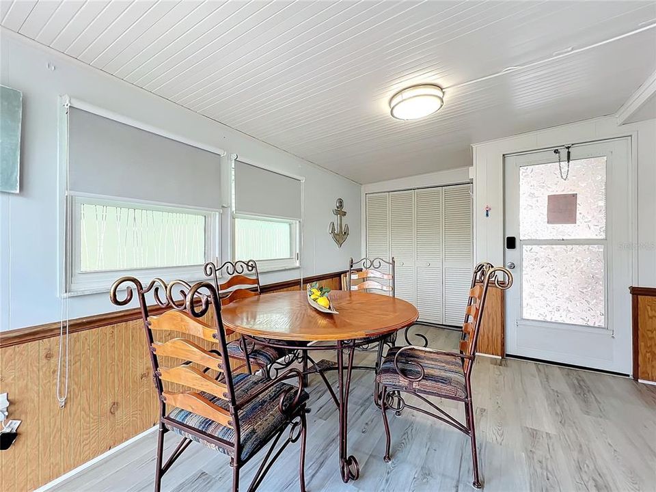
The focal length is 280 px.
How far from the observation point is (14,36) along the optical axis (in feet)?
4.62

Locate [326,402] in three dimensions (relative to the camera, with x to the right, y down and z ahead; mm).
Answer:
(-7, 1249, 2246)

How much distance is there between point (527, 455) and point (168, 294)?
211 centimetres

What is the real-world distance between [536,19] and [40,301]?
292 cm

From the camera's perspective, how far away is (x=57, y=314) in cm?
155

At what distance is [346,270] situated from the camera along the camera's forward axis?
14.8ft

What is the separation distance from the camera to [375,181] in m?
4.81

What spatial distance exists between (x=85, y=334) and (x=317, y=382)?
1.79 meters

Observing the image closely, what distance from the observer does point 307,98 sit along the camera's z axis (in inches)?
84.1

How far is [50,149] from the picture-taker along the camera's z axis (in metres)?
1.53

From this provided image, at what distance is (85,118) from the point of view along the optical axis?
1.67m

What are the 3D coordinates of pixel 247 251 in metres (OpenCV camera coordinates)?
(-0.82, 0.06, 2.87)

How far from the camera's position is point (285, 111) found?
2337 millimetres

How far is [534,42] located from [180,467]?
309 cm

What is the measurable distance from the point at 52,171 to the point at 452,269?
4.37m

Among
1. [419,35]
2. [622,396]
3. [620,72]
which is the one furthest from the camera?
[622,396]

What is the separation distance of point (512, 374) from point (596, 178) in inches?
79.6

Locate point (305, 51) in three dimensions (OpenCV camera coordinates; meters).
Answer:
(-0.13, -1.11, 1.60)

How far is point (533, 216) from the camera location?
2924 millimetres

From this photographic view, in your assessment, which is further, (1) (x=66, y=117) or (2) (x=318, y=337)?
(1) (x=66, y=117)

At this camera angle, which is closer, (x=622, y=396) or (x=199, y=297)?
(x=199, y=297)

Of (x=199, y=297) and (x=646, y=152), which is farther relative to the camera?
(x=646, y=152)

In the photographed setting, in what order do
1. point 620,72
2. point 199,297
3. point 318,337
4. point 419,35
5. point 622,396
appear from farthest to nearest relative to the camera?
1. point 622,396
2. point 620,72
3. point 419,35
4. point 318,337
5. point 199,297
